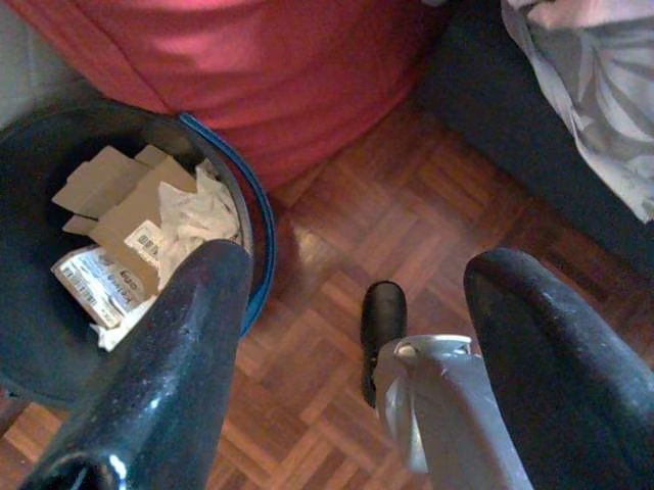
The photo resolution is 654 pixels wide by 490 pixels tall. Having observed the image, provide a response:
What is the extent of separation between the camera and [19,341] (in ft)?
1.512

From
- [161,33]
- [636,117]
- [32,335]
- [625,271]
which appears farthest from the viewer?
[625,271]

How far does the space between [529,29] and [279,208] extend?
42.7 cm

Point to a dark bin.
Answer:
(123, 128)

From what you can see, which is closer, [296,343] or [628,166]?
[628,166]

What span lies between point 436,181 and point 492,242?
13.6cm

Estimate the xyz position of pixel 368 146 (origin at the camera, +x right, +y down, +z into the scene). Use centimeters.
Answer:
(7.2, -16.2, 68.8)

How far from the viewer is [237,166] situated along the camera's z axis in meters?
0.453

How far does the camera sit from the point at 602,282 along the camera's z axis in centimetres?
66.6

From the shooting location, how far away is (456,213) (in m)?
0.679

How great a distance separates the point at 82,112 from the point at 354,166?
15.59 inches

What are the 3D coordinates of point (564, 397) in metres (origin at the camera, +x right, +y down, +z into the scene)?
(0.037, 0.024, 0.063)

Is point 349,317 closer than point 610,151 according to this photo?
No

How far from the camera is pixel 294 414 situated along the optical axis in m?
0.661

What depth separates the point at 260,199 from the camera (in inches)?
18.59

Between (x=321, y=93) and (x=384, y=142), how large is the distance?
0.213m

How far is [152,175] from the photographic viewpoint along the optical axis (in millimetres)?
529

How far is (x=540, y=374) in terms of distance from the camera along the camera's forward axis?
7.0cm
